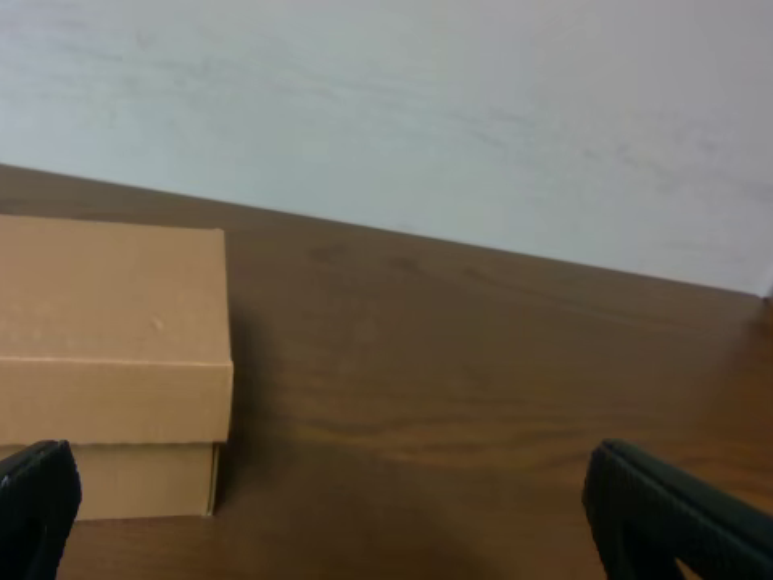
Q1. Is the container near [24, 348] on the gripper's right or left side?
A1. Left

Q2. How far forward is the container near [24, 348], measured from the fingertips along where the gripper points?
A2. 10.1 centimetres

